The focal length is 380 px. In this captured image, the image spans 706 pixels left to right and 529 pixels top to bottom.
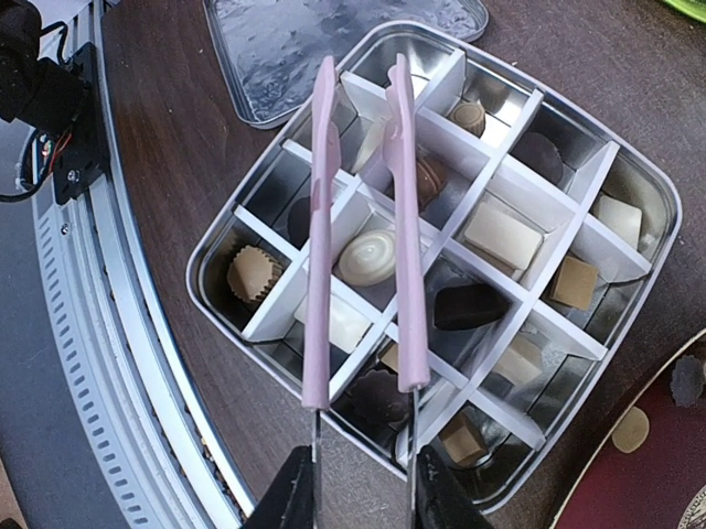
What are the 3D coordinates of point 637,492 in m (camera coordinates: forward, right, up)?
(0.153, 0.170, -0.141)

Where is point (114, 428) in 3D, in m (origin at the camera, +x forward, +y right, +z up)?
(0.221, -0.184, -0.125)

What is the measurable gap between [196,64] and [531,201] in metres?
0.27

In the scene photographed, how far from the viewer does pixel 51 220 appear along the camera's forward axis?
0.27 meters

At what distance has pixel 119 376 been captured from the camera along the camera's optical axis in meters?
0.23

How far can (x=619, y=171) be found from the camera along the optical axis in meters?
0.16

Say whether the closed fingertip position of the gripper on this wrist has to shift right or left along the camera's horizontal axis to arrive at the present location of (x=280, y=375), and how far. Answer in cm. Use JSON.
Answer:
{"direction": "left", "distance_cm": 3.5}

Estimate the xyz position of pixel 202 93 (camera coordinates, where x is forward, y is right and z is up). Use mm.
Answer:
(254, -121, 131)

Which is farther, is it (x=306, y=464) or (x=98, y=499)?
(x=98, y=499)

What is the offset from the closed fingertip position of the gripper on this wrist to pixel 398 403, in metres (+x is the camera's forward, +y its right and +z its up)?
(0.077, 0.018, -0.013)

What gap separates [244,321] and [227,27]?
0.802 feet

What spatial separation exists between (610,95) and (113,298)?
39.0 centimetres

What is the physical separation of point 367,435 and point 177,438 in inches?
5.70

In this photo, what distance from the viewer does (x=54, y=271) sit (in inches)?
10.02

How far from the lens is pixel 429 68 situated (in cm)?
18.7

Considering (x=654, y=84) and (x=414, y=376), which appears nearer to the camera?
(x=414, y=376)

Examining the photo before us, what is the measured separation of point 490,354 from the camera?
142 mm

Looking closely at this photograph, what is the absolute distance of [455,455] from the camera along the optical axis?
0.16 metres

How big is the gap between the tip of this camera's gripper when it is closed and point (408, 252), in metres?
0.06

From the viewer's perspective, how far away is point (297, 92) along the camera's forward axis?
0.763 feet

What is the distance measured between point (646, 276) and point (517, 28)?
0.633 ft

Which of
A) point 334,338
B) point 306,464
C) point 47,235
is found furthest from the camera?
point 47,235

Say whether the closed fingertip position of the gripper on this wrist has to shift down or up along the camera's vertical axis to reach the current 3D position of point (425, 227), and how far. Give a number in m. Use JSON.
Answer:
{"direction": "up", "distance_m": 0.069}

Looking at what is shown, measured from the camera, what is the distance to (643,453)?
0.516ft

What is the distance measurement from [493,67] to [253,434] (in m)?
0.25

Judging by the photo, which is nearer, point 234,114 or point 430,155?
point 430,155

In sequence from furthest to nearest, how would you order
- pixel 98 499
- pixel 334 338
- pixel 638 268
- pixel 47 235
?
pixel 47 235, pixel 98 499, pixel 334 338, pixel 638 268
